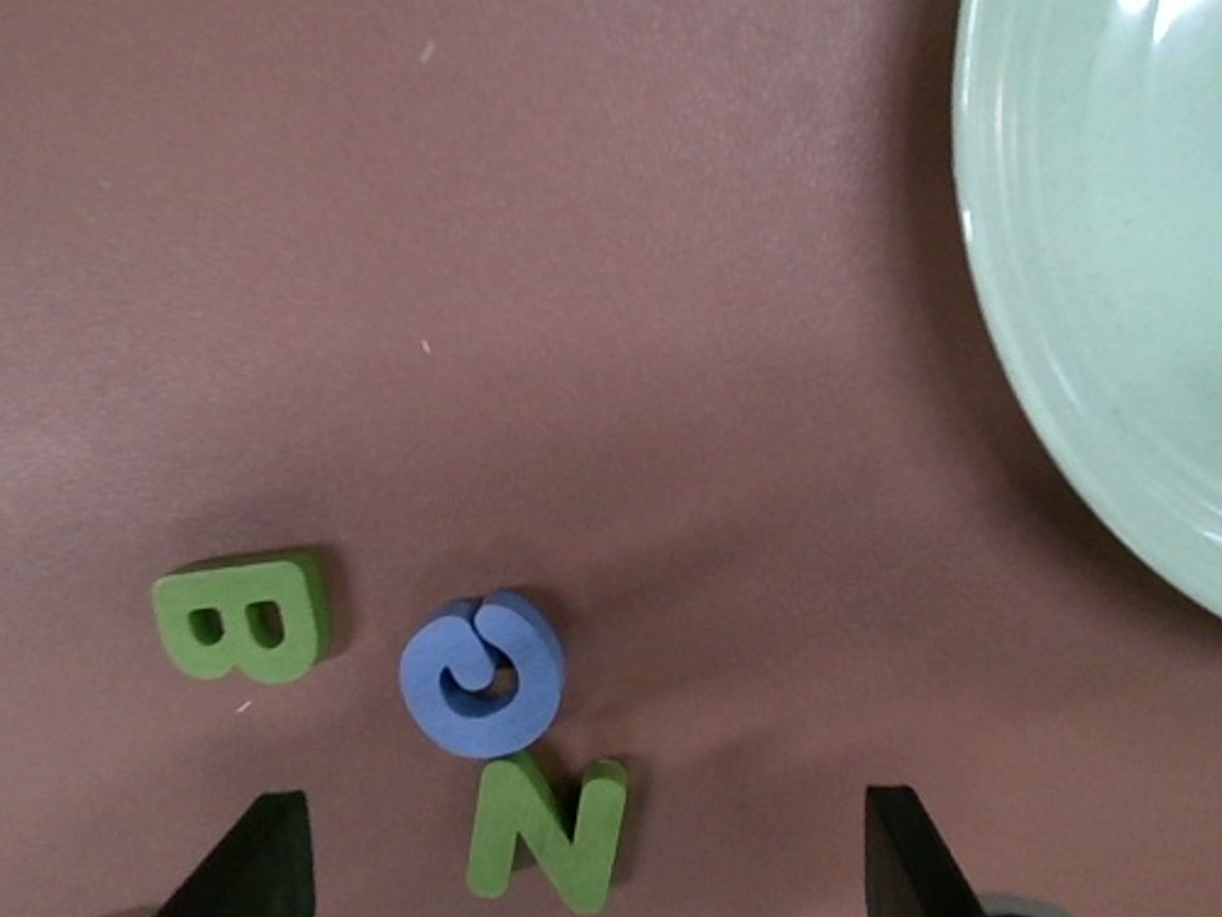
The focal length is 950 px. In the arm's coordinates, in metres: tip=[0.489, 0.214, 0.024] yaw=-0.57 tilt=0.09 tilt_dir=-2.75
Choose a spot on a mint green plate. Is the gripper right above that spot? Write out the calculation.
Mint green plate: at (1191, 67)
Where the gripper would land: (603, 724)
Gap right in the picture ≈ 0.105 m
Gap up in the picture ≈ 0.125 m
Picture right, in the arm's axes = (cos(yaw), sin(yaw)) = (cos(-0.57), sin(-0.57)) = (0.842, -0.540)
Picture up, in the arm's axes = (-sin(yaw), cos(yaw)) = (0.540, 0.842)
Move = gap right × picture right + gap up × picture up = 0.105 × (0.842, -0.540) + 0.125 × (0.540, 0.842) = (0.156, 0.049) m
Goal = tip + move = (0.489, 0.214) + (0.156, 0.049) = (0.645, 0.263) m
Distance to move = √(0.156² + 0.049²) = 0.164 m
Lined up (within 0.02 m)? 0.164 ≥ 0.02, so no
